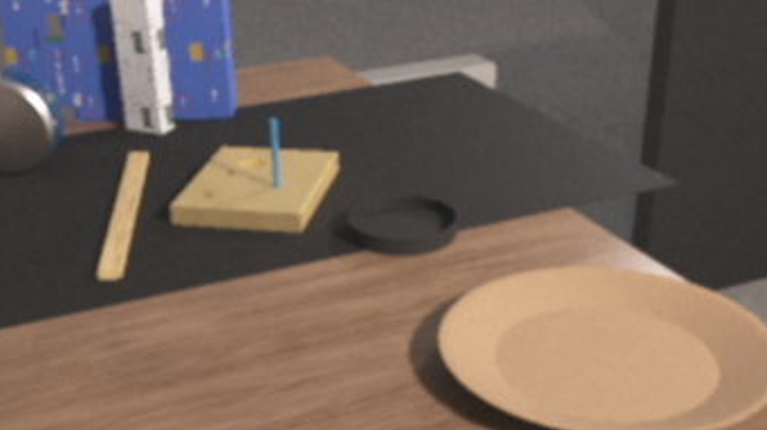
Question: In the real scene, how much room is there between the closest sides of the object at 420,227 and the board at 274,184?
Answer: 34 mm.

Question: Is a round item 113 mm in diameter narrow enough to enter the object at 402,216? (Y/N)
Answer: N.

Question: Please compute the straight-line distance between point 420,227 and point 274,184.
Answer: 122 mm.

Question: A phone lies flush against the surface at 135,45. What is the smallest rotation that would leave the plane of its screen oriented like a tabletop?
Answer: 90 degrees.

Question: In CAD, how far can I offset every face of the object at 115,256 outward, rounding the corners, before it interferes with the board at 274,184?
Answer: 30 mm.

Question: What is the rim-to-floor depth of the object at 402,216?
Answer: 10 mm.

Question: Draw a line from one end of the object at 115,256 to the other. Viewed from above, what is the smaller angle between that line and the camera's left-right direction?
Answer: 83 degrees.

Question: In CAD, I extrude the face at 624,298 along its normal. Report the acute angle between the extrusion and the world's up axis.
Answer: 22 degrees.

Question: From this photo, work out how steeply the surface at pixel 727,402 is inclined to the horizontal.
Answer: 23 degrees.

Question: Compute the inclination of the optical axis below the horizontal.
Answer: 24 degrees.

